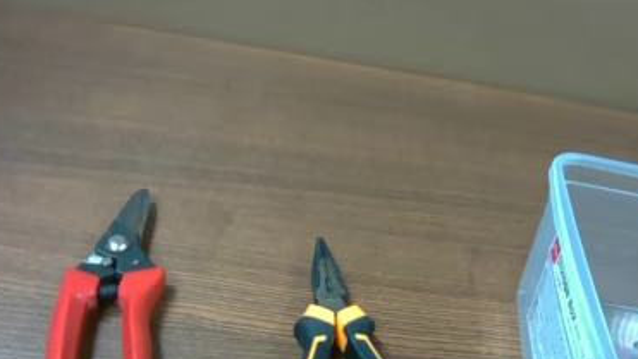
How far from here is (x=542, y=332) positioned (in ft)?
0.866

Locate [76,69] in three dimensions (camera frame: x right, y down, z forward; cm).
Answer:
(-20.7, -9.4, 52.1)

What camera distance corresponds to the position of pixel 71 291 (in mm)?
292

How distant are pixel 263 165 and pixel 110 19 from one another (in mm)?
295

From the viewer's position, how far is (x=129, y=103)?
0.484 meters

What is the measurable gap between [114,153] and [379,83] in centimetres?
26.8

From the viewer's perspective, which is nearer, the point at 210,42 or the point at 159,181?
the point at 159,181

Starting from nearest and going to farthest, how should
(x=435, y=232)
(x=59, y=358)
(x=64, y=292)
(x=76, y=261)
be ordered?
(x=59, y=358)
(x=64, y=292)
(x=76, y=261)
(x=435, y=232)

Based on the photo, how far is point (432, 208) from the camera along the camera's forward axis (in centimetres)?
41.0

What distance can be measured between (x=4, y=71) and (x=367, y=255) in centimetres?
35.2

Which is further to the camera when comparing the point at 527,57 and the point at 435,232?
the point at 527,57

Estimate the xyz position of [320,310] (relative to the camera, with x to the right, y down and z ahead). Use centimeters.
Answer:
(0.1, 7.0, 29.5)

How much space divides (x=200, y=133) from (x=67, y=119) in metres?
0.097

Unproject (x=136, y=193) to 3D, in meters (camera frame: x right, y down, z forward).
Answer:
(-0.115, 0.010, 0.374)

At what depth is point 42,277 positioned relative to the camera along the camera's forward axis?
1.050ft

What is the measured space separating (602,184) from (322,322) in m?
0.168

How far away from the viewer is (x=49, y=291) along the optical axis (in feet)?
1.026

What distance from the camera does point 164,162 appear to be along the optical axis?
42.1 centimetres

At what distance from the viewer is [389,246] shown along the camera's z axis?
1.212ft

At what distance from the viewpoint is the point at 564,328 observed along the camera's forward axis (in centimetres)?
23.0

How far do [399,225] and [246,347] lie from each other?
0.145 meters

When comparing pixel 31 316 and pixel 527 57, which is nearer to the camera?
pixel 31 316

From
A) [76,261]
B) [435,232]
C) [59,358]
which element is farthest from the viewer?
[435,232]
